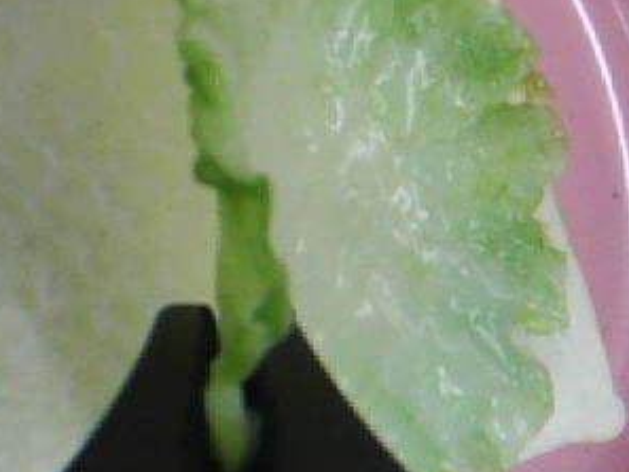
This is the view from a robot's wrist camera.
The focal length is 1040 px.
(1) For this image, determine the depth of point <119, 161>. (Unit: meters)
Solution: I'd estimate 0.140 m.
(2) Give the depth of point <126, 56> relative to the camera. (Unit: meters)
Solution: Around 0.138 m.
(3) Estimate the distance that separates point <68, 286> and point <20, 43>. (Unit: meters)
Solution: About 0.033 m, straight-line.
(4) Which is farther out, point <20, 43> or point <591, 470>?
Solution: Point <591, 470> is further away.
